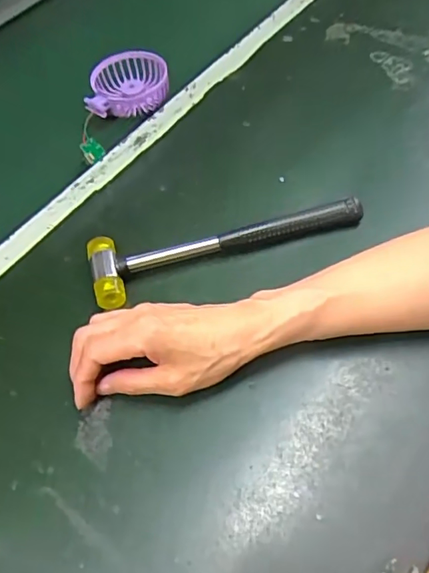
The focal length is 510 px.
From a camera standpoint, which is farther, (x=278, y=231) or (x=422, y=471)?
(x=278, y=231)

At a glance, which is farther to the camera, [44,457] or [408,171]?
[408,171]

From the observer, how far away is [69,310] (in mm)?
426

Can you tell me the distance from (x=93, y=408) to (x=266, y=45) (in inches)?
18.43

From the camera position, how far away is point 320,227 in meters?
0.450

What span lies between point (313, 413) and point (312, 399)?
0.011 m

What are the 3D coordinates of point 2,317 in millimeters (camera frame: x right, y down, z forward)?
(-177, 26, 431)

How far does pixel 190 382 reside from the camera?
0.356 m

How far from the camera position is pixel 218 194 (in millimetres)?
495

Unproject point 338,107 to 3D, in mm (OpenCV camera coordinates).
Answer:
(132, -190, 545)

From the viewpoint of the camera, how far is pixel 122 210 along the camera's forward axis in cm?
49.5

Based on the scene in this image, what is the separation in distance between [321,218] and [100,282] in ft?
0.643

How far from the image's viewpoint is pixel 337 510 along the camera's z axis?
13.05 inches

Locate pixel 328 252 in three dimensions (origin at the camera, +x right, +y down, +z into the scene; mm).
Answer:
(104, -31, 468)

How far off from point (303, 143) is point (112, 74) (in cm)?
26.3

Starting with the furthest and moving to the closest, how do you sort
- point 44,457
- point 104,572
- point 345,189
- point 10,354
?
point 345,189
point 10,354
point 44,457
point 104,572

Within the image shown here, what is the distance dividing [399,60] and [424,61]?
28mm

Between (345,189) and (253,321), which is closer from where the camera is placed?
(253,321)

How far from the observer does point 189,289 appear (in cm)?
45.8

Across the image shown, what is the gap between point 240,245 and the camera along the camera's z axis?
44.3 cm

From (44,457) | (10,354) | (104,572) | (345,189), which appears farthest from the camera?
(345,189)

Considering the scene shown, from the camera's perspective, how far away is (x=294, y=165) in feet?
1.666

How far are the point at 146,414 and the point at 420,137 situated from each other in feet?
1.264
